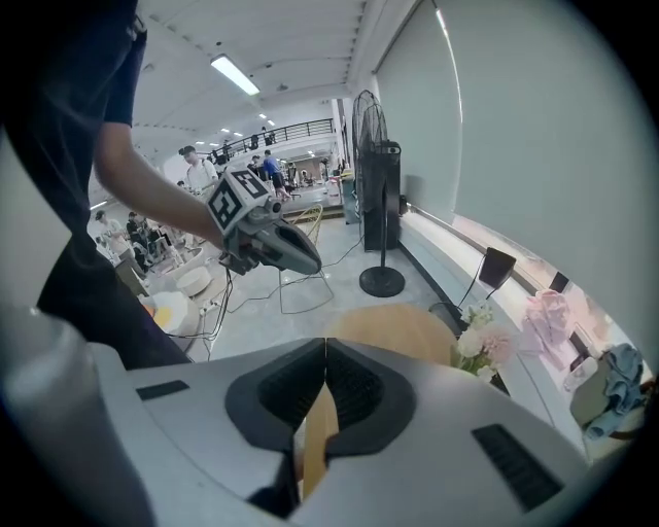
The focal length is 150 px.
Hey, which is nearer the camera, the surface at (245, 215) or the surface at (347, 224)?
I'd say the surface at (245, 215).
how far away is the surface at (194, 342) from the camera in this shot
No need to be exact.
3 feet from the camera.
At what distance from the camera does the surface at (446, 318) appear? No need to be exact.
I'd estimate 3 feet.
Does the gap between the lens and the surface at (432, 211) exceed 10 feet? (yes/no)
No
